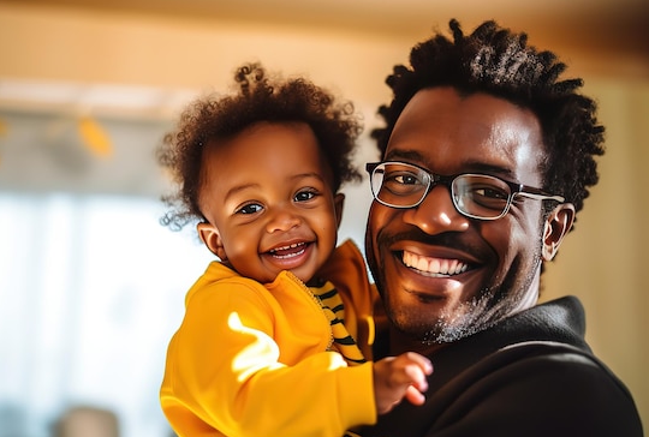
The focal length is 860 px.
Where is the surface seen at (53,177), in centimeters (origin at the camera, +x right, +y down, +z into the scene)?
(-104, -16, 331)

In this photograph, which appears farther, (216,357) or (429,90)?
(429,90)

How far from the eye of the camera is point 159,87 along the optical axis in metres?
3.19

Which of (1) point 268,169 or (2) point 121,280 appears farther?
(2) point 121,280

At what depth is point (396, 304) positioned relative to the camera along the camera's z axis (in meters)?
1.06

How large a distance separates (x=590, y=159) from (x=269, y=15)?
85.9 inches

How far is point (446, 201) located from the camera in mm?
1021

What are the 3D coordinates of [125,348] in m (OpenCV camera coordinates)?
(-0.75, 0.49, 3.25)

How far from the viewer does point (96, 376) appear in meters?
3.23

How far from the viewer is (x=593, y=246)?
3.18m

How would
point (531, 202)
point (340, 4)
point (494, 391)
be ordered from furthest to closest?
1. point (340, 4)
2. point (531, 202)
3. point (494, 391)

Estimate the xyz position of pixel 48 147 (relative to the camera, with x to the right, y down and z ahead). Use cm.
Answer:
(-106, -28, 332)

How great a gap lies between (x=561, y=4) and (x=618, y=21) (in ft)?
1.00

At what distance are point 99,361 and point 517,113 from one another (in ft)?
8.24

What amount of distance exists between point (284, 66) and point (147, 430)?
1.47m

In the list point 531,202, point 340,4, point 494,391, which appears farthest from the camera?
point 340,4

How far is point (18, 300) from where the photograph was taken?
3.23 metres

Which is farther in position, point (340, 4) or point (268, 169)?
point (340, 4)

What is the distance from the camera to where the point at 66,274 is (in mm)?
3256

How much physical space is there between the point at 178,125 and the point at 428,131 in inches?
16.9

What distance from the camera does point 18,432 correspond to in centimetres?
317

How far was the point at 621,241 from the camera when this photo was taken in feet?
10.5

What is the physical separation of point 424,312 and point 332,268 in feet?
0.62
